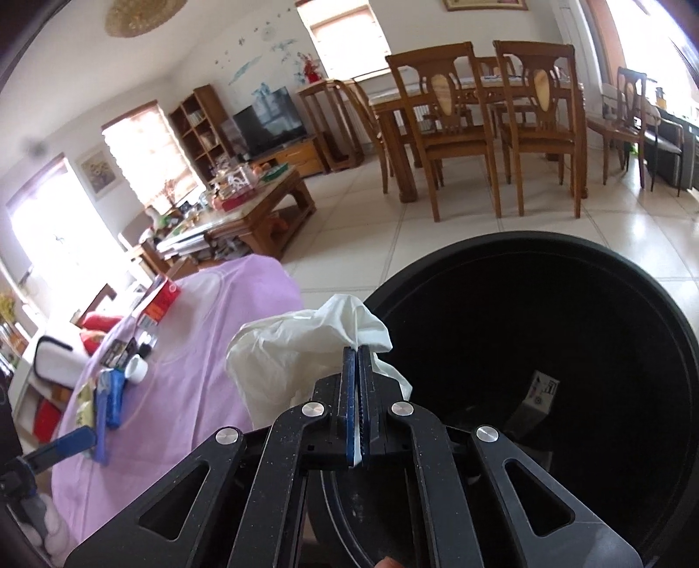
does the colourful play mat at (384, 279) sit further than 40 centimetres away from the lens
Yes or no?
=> not in frame
Find the depth of pixel (503, 317). Use centimeters.
=> 22.5
Give the pixel coordinates of the black trash bin.
=> (567, 332)
Say the depth of pixel (134, 282). Use centimeters.
=> 267.6
